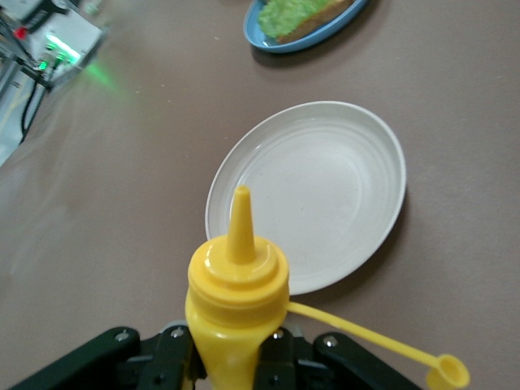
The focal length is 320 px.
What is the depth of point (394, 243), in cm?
25.1
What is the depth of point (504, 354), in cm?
19.0
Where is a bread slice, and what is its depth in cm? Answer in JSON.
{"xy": [318, 16], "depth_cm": 40.1}
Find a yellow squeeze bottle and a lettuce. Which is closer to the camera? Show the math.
Yellow squeeze bottle: pixel (237, 298), depth ≈ 10.6 cm
Lettuce: pixel (280, 16), depth ≈ 42.0 cm
Comparison: 10.6 < 42.0
Closer: yellow squeeze bottle
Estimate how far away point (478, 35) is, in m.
0.297
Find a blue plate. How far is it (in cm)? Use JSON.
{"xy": [257, 38], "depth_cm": 45.1}
